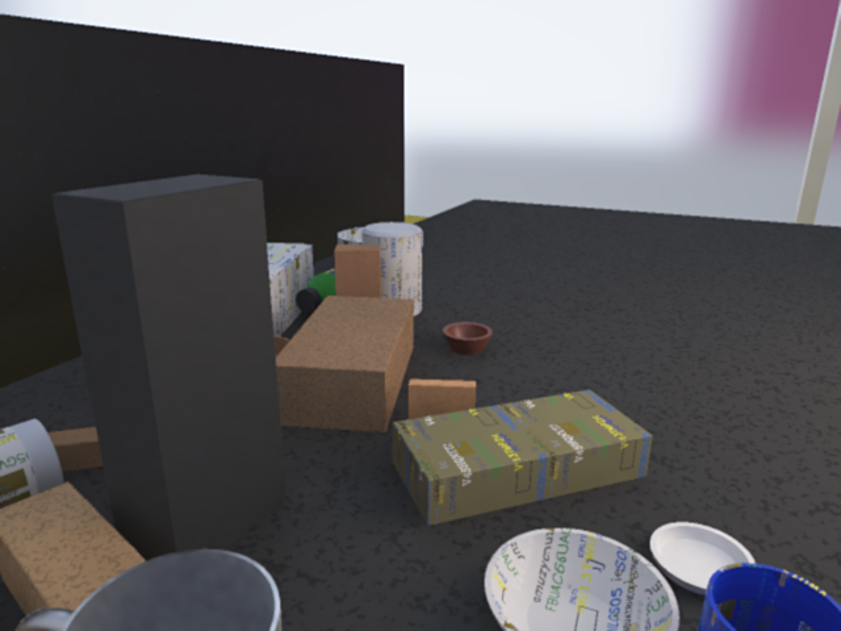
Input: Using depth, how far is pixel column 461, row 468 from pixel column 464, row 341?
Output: 26.1 cm.
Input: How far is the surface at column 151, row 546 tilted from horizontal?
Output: 90 degrees.
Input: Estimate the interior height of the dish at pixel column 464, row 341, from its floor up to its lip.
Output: 1.6 cm.
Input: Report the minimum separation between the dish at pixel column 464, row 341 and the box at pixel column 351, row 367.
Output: 3.2 cm.
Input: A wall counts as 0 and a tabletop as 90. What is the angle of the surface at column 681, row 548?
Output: 90 degrees.
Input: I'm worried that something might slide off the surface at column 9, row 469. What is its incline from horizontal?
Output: 60 degrees.
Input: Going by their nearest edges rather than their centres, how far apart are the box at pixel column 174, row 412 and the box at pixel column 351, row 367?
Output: 7.7 cm.
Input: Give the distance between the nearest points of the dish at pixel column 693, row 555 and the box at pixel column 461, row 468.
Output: 5.8 cm.
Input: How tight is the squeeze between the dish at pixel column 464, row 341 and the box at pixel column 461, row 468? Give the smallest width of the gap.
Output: 16.2 cm.
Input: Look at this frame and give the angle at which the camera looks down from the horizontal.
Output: 19 degrees.
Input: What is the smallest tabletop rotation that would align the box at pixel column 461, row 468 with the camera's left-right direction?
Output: 20 degrees.
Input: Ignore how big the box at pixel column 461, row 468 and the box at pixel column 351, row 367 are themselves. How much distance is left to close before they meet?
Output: 4.3 cm.
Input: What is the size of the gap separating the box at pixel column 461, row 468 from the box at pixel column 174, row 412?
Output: 8.1 cm.
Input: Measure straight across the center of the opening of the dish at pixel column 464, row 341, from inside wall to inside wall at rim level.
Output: 4.5 cm.
